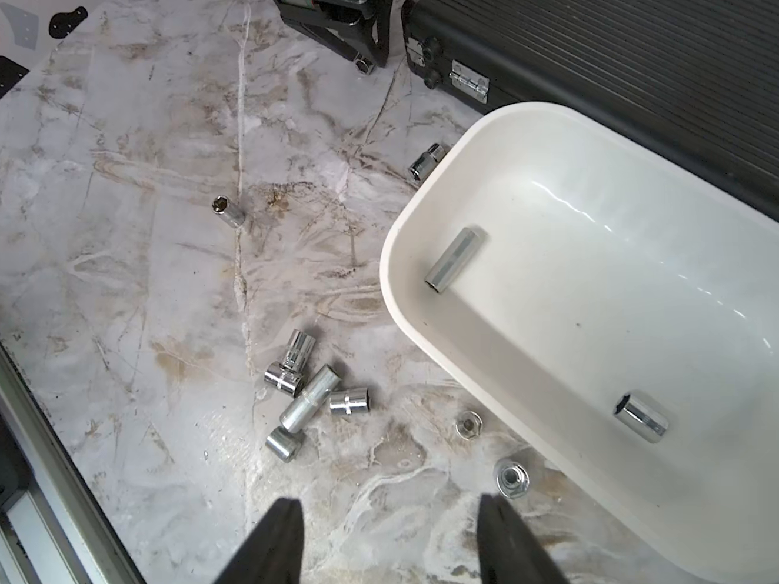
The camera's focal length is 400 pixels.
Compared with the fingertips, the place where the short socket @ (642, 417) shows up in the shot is higher.
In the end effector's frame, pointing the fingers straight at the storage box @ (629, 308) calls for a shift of 158 mm to the right and 41 mm down.
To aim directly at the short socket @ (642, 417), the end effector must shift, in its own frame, down.
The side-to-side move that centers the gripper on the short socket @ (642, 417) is 148 mm to the right.
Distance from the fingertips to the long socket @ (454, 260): 212 mm.
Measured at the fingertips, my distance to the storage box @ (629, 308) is 237 mm.
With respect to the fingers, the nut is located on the right.
